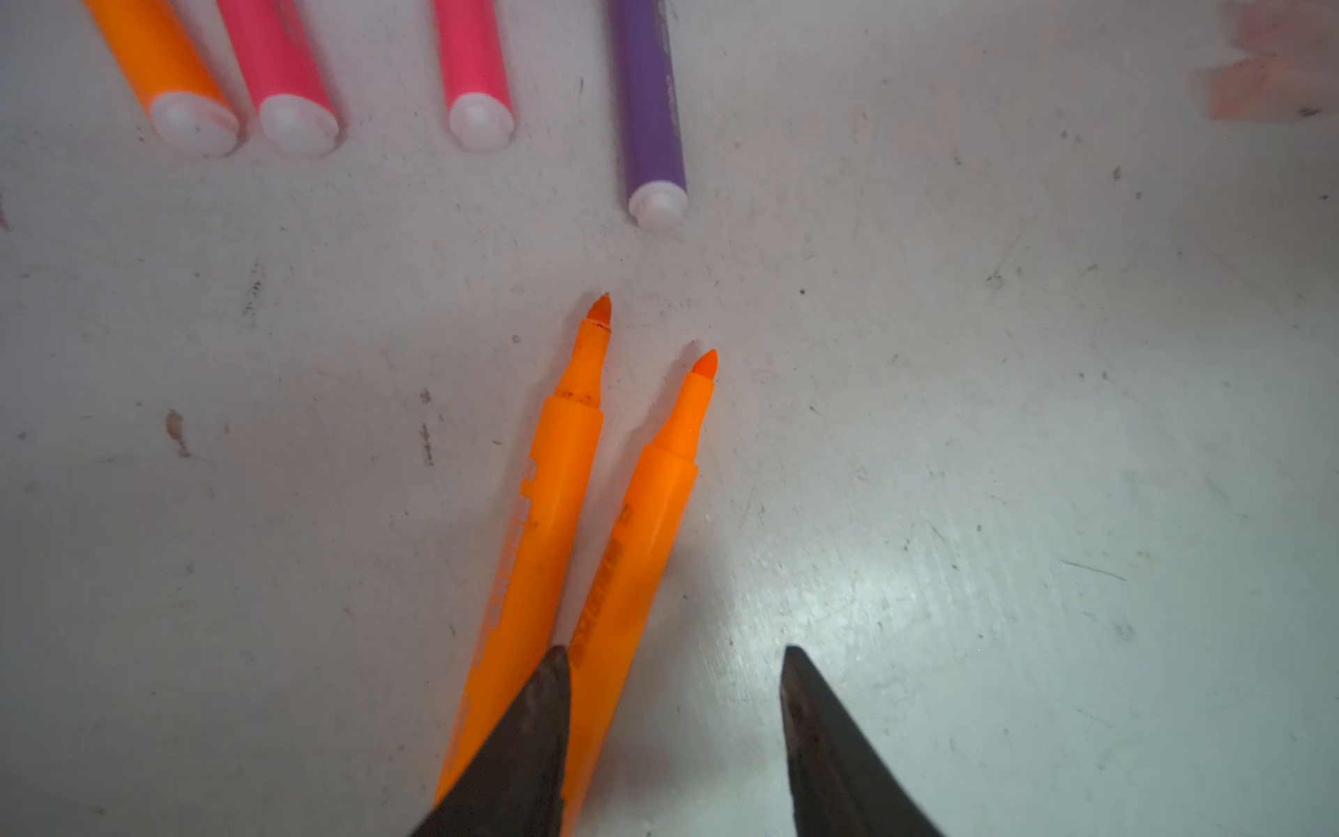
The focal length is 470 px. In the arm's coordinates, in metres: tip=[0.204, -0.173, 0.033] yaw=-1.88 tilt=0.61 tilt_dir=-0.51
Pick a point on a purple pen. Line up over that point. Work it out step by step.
Purple pen: pixel (649, 109)
Where the gripper would land: (660, 636)
Gap right in the picture ≈ -0.004 m
Gap up in the picture ≈ 0.126 m
Picture right, in the arm's axes = (cos(yaw), sin(yaw)) = (cos(-1.88), sin(-1.88)) = (-0.304, -0.953)
Picture up, in the arm's axes = (-sin(yaw), cos(yaw)) = (0.953, -0.304)
Move = gap right × picture right + gap up × picture up = -0.004 × (-0.304, -0.953) + 0.126 × (0.953, -0.304) = (0.121, -0.034) m
New position = tip + move = (0.204, -0.173) + (0.121, -0.034) = (0.325, -0.207) m
Length of the move = √(0.121² + (-0.034)²) = 0.126 m
Already lined up (within 0.02 m)? 0.126 ≥ 0.02, so no
